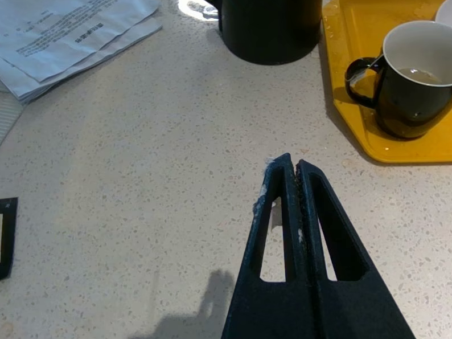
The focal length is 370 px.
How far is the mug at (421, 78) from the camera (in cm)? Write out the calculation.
Real span ≈ 9.3 cm
Edges: (383, 40), (451, 108)
Apparent span = √((451 - 383)² + (108 - 40)²) = 96 px
Depth = focal length · real span / apparent span = 370 · 9.3 / 96 = 35.8 cm
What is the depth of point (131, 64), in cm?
48.1
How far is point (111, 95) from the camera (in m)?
0.453
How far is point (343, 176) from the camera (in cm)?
38.7
